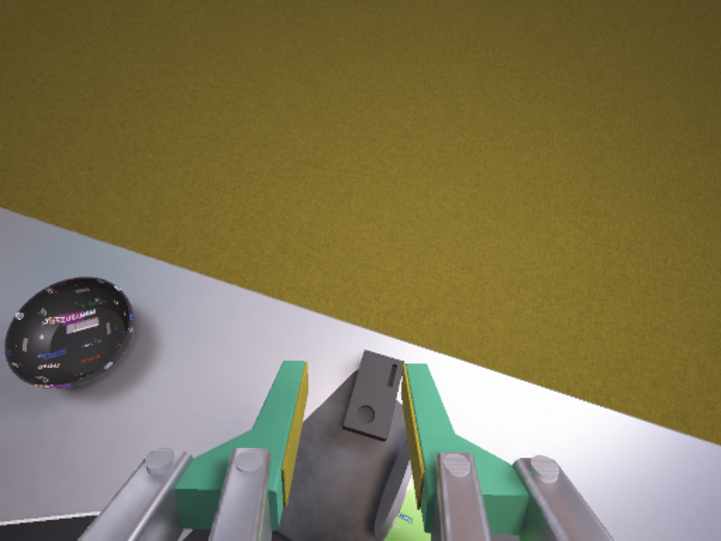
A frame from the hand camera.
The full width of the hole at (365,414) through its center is 1.5 cm.
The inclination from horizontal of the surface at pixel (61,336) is 1 degree.
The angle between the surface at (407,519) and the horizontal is 30 degrees.
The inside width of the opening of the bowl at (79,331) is 9.7 cm.
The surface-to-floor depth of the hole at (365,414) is 0.7 cm.
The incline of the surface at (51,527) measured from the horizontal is 0 degrees.
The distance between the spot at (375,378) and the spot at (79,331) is 27.9 cm.
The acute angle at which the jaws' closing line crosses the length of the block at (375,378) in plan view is 75 degrees.
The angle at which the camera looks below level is 62 degrees.
